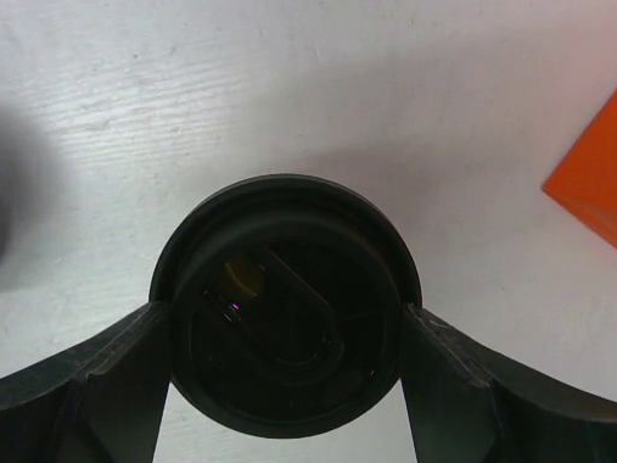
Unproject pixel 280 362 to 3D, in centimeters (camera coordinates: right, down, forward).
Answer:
(-0.9, 4.0, 14.8)

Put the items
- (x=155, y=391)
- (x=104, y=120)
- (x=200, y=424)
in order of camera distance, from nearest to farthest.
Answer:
1. (x=155, y=391)
2. (x=104, y=120)
3. (x=200, y=424)

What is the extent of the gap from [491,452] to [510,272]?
8.04 inches

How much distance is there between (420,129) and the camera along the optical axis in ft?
0.797

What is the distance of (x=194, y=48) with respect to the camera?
221 mm

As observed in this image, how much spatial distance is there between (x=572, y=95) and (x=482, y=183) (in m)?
0.062

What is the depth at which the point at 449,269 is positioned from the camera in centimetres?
26.4

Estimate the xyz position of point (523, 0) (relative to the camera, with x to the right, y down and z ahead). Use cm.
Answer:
(10.4, -11.1, 23.4)

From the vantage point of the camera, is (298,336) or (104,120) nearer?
(298,336)

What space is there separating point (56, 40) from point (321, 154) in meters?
0.134

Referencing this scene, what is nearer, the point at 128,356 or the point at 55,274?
the point at 128,356

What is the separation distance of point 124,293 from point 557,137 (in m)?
0.239

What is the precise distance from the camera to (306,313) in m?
0.146

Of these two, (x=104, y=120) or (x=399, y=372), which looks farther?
(x=104, y=120)

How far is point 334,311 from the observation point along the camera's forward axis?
0.143m

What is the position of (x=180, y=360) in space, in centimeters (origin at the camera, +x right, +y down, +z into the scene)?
(-3.8, 3.8, 13.9)

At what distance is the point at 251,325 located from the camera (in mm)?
146

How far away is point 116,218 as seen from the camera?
0.774ft

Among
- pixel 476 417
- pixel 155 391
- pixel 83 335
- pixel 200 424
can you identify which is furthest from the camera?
pixel 200 424

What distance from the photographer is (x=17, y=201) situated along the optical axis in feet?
0.748

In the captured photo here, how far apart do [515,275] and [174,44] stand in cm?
21.5

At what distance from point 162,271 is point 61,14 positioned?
0.147 m

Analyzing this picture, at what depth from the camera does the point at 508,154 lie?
251 mm
